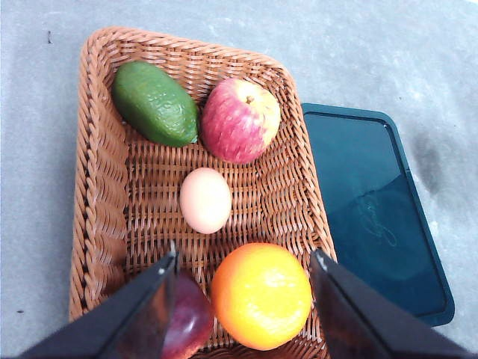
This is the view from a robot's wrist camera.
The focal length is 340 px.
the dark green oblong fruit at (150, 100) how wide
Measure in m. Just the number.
0.054

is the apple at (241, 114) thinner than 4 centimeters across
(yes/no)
no

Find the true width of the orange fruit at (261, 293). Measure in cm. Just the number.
7.4

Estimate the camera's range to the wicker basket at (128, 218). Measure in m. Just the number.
0.287

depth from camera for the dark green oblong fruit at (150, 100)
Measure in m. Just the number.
0.279

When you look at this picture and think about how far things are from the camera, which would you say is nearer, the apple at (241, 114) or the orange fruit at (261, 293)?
orange fruit

